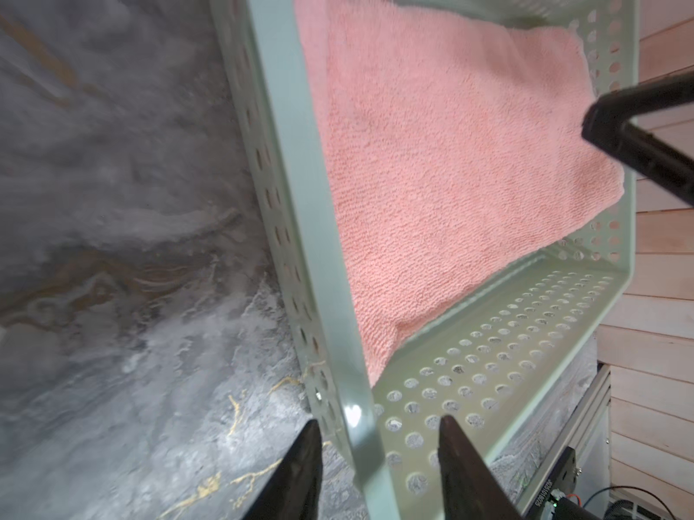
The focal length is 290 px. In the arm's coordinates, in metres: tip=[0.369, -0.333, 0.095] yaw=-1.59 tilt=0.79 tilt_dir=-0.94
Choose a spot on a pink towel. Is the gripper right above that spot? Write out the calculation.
Pink towel: pixel (467, 176)
Where the gripper would land: (367, 428)
Error right in the image ≈ 0.115 m
Error up in the image ≈ 0.107 m
Image right, in the arm's axes = (cos(yaw), sin(yaw)) = (cos(-1.59), sin(-1.59)) = (-0.019, -1.000)
Image up, in the arm's axes = (-sin(yaw), cos(yaw)) = (1.000, -0.019)
Move = error right × image right + error up × image up = 0.115 × (-0.019, -1.000) + 0.107 × (1.000, -0.019) = (0.105, -0.117) m
Target = tip + move = (0.369, -0.333) + (0.105, -0.117) = (0.474, -0.450) m
Length of the move = √(0.105² + (-0.117)²) = 0.157 m
Lined up (within 0.02 m)? 0.157 ≥ 0.02, so no
